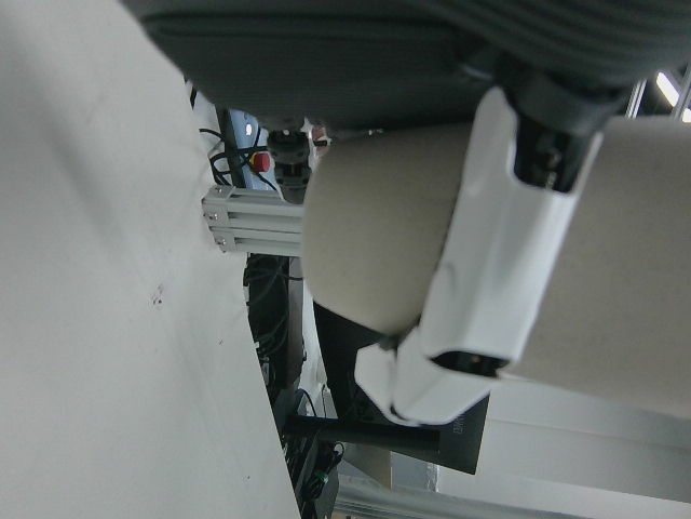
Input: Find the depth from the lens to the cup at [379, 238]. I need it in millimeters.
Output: ~102 mm.
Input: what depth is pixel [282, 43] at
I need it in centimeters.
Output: ~7.5 cm.
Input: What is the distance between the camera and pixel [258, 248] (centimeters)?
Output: ~52.8 cm.
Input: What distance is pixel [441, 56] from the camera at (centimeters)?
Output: ~7.4 cm.
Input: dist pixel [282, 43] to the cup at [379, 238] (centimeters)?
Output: ~4.2 cm.
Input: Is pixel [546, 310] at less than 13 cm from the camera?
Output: Yes.
